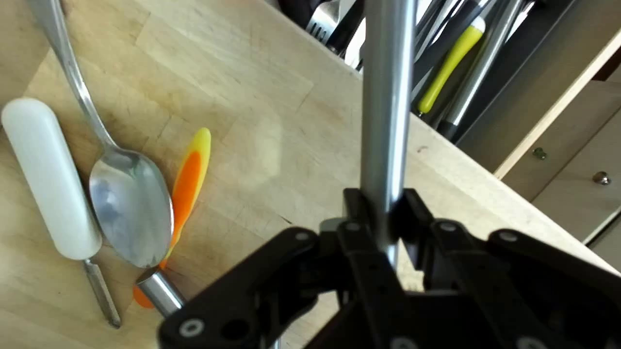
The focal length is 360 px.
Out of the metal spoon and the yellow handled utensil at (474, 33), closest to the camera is the metal spoon.
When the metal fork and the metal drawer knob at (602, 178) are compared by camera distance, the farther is the metal drawer knob.
